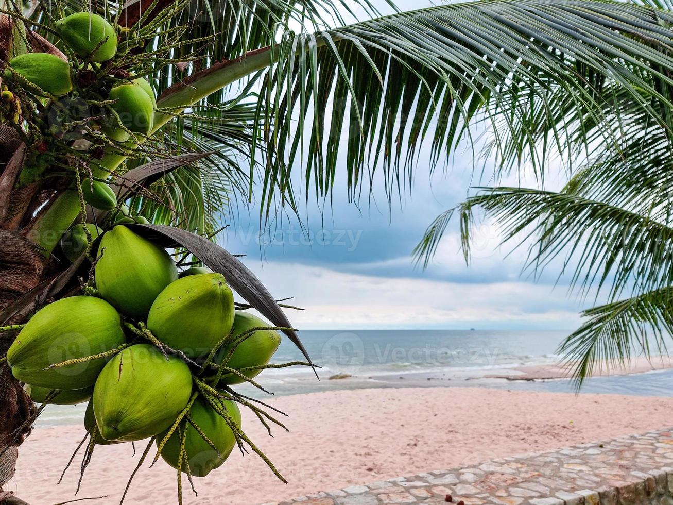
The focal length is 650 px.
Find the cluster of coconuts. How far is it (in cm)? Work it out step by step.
Position in the image: (142, 366)
Edges: (32, 318), (254, 376)
Size in pixels = √((254 - 32)² + (376 - 318)²) = 229 px
True size ≈ 39.2 cm
Distance = focal length × true size / size in pixels = 650 × 39.2 / 229 = 111.3 cm
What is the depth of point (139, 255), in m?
1.14
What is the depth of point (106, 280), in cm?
113.7
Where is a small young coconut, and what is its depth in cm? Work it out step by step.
Position in the image: (66, 343)
Edges: (12, 373), (117, 312)
Size in pixels = √((117 - 12)² + (373 - 312)²) = 121 px
True size ≈ 20.3 cm
Distance = focal length × true size / size in pixels = 650 × 20.3 / 121 = 109.0 cm
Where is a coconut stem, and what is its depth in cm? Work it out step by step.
Position in the image: (88, 357)
Edges: (42, 369), (127, 346)
Size in pixels = √((127 - 42)² + (369 - 346)²) = 88 px
True size ≈ 14.5 cm
Distance = focal length × true size / size in pixels = 650 × 14.5 / 88 = 107.1 cm
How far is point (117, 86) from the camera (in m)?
1.28
